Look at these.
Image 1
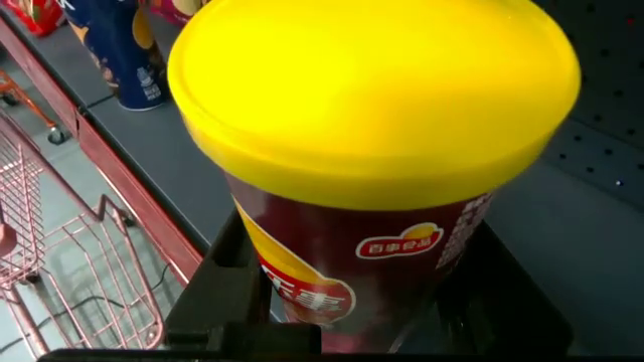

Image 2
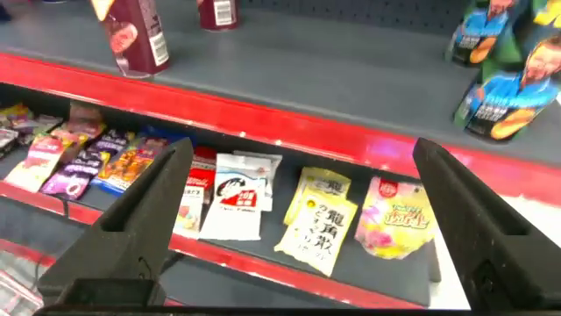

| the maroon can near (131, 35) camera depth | 12.2 inches |
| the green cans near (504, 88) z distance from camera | 10.2 inches |
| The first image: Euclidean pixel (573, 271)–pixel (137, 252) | 52.1 inches |
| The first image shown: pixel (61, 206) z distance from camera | 54.4 inches |
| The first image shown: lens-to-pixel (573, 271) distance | 10.3 inches |
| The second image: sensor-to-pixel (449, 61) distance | 16.7 inches |
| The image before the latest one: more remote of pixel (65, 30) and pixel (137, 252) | pixel (137, 252) |
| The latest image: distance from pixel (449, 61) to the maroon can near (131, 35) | 16.6 inches |
